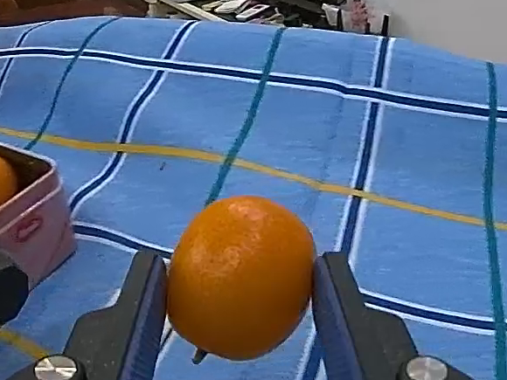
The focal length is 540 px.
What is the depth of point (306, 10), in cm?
175.8
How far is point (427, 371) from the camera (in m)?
0.076
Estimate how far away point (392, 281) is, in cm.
23.6
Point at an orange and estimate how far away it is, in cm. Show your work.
Position in the image: (240, 262)
Endpoints: (232, 359), (248, 196)
Size in the image = √((248 - 232)² + (359 - 196)²) = 164 px
Real size ≈ 3.8 cm
Distance = focal length × real size / size in the image = 540 × 3.8 / 164 = 12.5 cm
